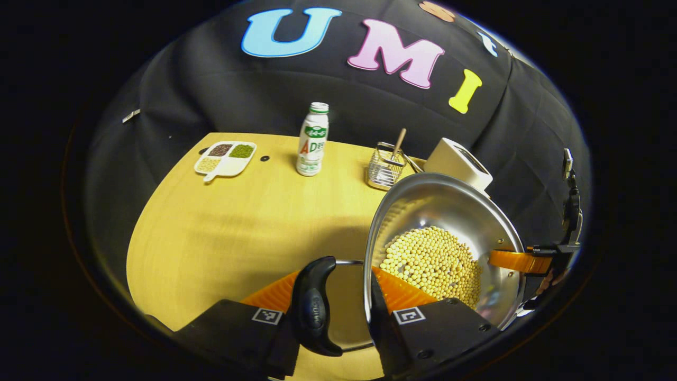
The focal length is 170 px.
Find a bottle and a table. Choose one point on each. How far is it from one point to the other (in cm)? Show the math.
Bottle: at (311, 140), depth ≈ 34.8 cm
Table: at (222, 221), depth ≈ 27.0 cm
Difference in the image plane ≈ 25.6 cm
Depth difference = 34.8 − 27.0 = 7.8 cm
Total distance = √(difference in the image plane² + depth difference²) = √(25.6² + 7.8²) = 26.8 cm
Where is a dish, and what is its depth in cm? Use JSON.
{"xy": [225, 159], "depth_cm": 37.3}
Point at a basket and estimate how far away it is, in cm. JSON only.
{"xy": [385, 168], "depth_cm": 43.7}
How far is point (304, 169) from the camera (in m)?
0.410
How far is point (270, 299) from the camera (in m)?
0.074
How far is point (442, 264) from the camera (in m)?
0.176
